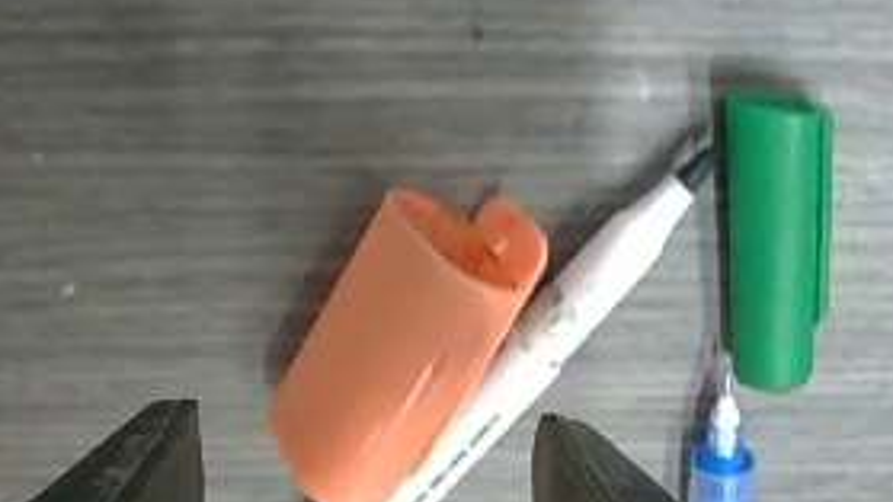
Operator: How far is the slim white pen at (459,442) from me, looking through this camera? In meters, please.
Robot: 0.174
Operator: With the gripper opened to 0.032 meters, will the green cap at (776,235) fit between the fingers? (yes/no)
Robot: Yes
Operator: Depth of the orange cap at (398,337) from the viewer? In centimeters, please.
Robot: 15.6
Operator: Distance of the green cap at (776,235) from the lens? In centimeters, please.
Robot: 15.9
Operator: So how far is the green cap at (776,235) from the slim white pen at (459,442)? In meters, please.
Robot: 0.051
